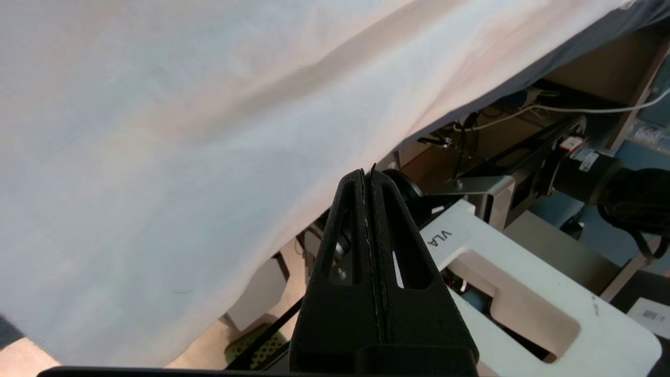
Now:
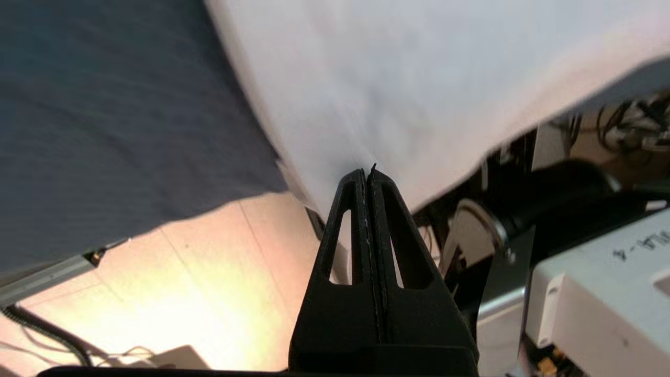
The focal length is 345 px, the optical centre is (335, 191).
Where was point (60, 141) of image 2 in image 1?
out of view
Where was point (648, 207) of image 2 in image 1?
[433, 212]
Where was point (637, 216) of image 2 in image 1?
[427, 220]
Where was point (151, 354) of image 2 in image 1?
out of view
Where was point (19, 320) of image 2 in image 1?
out of view
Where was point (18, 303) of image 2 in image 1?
out of view
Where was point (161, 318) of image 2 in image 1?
out of view
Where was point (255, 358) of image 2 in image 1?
out of view
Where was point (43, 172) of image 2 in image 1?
out of view
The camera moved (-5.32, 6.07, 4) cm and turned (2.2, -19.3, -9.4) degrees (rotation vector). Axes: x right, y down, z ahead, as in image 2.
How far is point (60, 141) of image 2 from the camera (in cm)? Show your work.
In image 1: out of view, so can't triangulate
Depth ≈ 12.5 cm
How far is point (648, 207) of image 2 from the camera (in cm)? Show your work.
In image 1: (433, 212)
Lens distortion: small
Corrected for the turn = (433, 212) rotated by (-2.2, 19.3, 9.4) degrees = (571, 260)
Shift in x = 571 − 648 = -77 px
Pixels from centre = 571 − 335 = 236 px
Depth = (focal length × move right − pixels from centre × move ahead) / shift = (345 × (-5.32) − 236 × 4) / (-77) = (-1835.4 − 944) / (-77) = -2779.4 / (-77) = 36.1 cm
